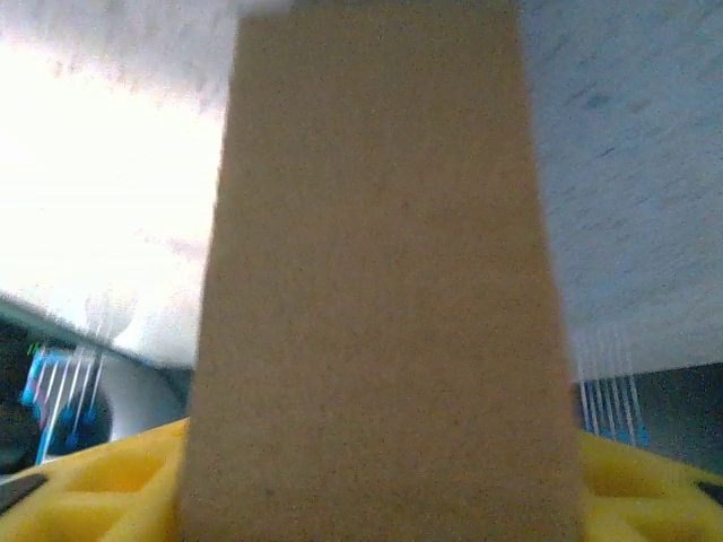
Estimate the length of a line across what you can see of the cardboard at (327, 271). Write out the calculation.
Real span ≈ 5.0 cm
Endpoints: (208, 271), (549, 271)
Span in pixels = 549 − 208 = 341 px
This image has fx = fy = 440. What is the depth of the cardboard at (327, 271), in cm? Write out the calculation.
Distance = focal length × real span ÷ span in pixels = 440 × 5.0 ÷ 341 = 6.5 cm
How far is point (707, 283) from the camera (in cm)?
24.7
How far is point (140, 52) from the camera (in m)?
0.107
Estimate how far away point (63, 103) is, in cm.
12.5
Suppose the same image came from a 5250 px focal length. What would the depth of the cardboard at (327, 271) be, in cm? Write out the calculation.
Distance = focal length × real span ÷ span in pixels = 5250 × 5.0 ÷ 341 = 77.0 cm
